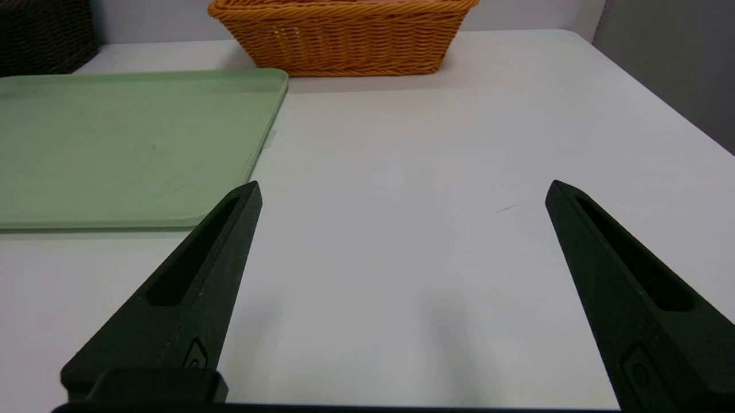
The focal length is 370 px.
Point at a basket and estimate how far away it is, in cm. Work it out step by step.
Pixel: (312, 38)
Opposite edges: (235, 38), (453, 38)
Size in the image = 453 - 235 = 218 px
Actual size ≈ 24.2 cm
Depth = focal length × actual size / size in the image = 370 × 24.2 / 218 = 41.1 cm
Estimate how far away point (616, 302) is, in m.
0.081
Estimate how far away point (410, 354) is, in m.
0.188
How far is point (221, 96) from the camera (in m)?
0.411
